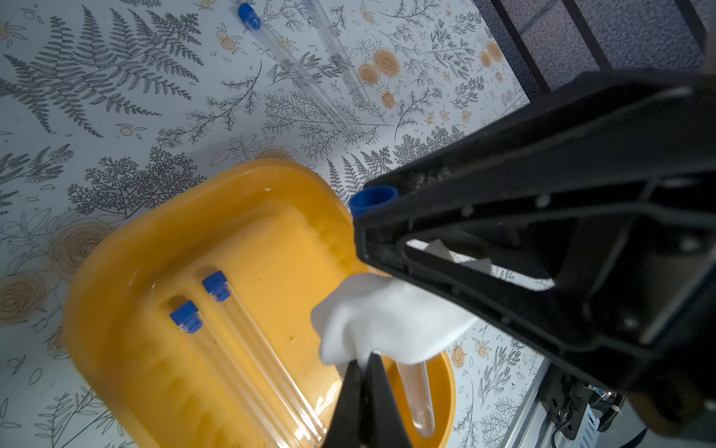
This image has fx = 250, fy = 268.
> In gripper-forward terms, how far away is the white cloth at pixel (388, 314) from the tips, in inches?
0.2 in
